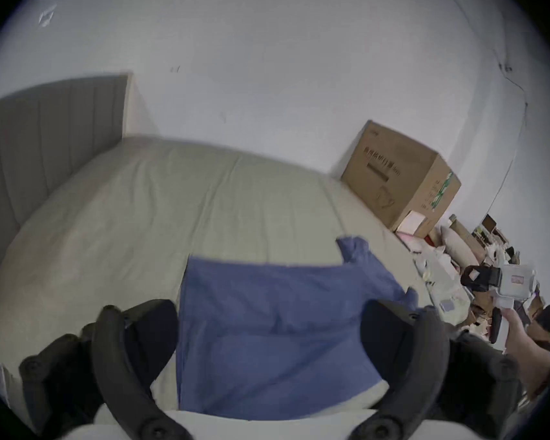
[request] Depth-wise, how much farther is the spot at (x=373, y=129) than the spot at (x=129, y=304)? (in millimeters) Format: JSON
[reply] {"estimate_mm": 809}
[request] Find the real distance, not the image one, between the spot at (x=129, y=304) and the spot at (x=359, y=247). (in millimeters) Format: JSON
[reply] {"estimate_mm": 657}
[request] The spot at (x=122, y=181) — depth? (in millimeters) Format: JSON
[reply] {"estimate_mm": 460}
[request] So how far away from us is the spot at (x=192, y=100) in this picture? (in millimeters) Format: JSON
[reply] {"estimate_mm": 793}
